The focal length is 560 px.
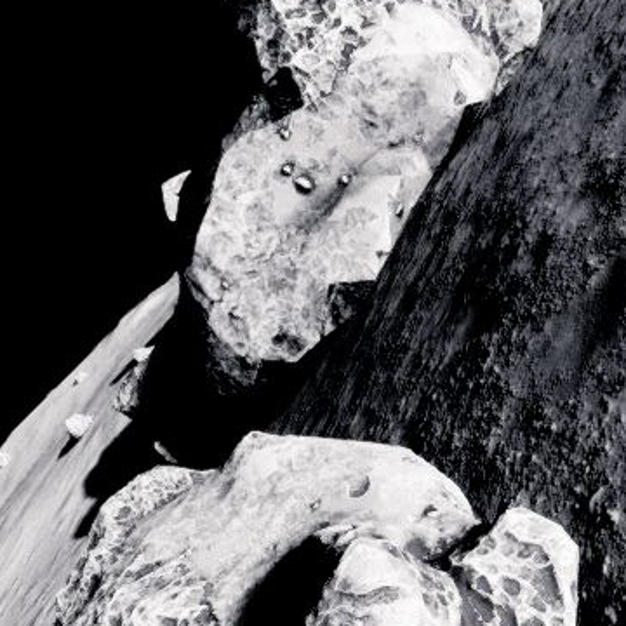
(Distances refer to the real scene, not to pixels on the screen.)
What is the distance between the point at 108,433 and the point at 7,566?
11059 millimetres

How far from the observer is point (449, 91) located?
13813 mm

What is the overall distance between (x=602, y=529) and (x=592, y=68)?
1027 centimetres

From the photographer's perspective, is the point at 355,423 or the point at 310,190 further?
the point at 310,190

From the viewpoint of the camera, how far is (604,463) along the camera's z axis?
4.12 meters

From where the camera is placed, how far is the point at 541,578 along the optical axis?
9.43ft

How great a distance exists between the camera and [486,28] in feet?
51.7

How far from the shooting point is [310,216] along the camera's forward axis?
1504 cm

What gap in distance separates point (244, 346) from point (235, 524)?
1067 centimetres

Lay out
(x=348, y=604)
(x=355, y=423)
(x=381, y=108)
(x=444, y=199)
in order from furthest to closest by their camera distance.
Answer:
(x=444, y=199) → (x=381, y=108) → (x=355, y=423) → (x=348, y=604)

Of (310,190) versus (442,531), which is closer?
(442,531)

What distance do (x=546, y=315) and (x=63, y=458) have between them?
47.3 meters

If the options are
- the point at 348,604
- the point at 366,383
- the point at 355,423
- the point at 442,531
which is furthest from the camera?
the point at 366,383

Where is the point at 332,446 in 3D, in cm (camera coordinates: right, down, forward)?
(21, 136, 549)

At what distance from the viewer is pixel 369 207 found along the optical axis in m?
14.3

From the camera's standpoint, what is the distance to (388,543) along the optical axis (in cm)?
270

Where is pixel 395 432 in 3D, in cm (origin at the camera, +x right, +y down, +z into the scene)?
(125, 182, 819)

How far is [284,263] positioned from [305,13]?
5954mm

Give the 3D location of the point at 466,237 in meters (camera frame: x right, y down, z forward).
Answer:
(3.12, -1.48, 11.34)

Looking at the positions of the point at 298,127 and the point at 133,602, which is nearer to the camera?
the point at 133,602

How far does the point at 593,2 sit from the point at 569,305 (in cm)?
1172

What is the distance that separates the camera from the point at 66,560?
30289 mm

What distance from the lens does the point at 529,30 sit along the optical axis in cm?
1631
